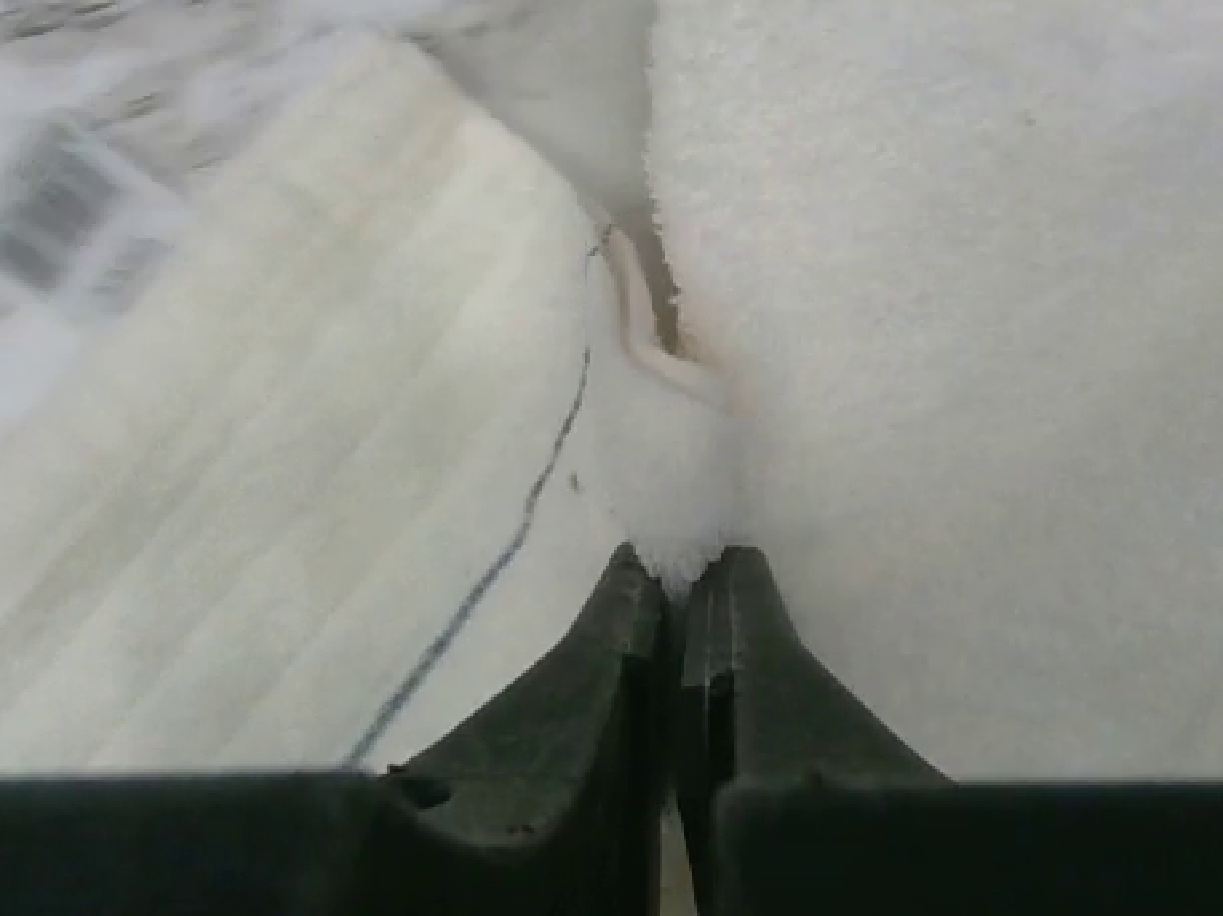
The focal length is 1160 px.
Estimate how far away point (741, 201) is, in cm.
17.9
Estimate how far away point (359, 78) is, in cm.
19.4
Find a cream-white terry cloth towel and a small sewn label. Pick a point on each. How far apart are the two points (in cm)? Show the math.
Cream-white terry cloth towel: pixel (1109, 148), depth ≈ 18.1 cm
Small sewn label: pixel (89, 222), depth ≈ 19.0 cm
Offset across the image ≈ 16.6 cm
Depth offset = 19.0 − 18.1 = 0.9 cm
Straight-line distance = √(offset across the image² + depth offset²) = √(16.6² + 0.9²) = 16.6 cm
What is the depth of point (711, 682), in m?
0.097
